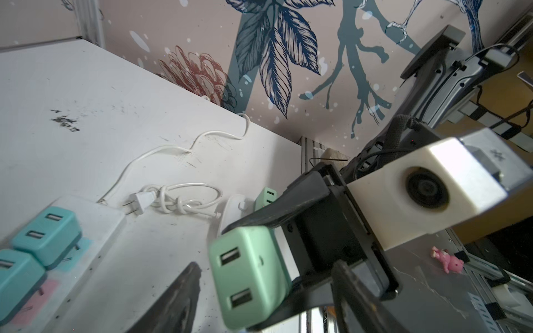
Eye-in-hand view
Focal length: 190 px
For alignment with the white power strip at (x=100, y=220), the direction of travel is left.
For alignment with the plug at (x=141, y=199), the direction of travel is left.
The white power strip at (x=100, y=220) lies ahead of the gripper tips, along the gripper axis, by 12.4 centimetres.
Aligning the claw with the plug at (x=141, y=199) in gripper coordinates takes 18.1 centimetres left and 8.3 centimetres down.
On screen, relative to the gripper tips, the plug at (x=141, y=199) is higher.
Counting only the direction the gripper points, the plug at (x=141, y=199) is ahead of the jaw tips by 16.7 centimetres.
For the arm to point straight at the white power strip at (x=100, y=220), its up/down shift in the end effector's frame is 8.1 centimetres down.
